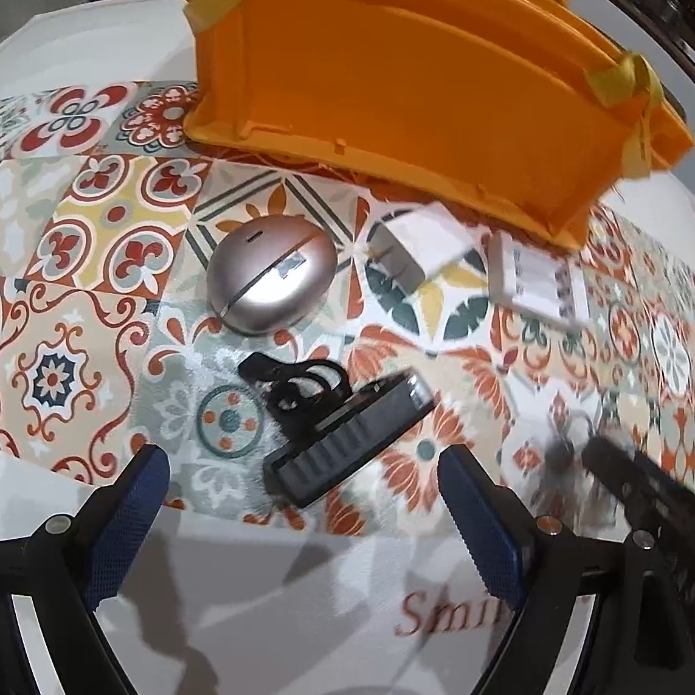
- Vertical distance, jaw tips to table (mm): 30
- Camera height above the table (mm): 164
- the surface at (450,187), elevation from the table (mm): 16
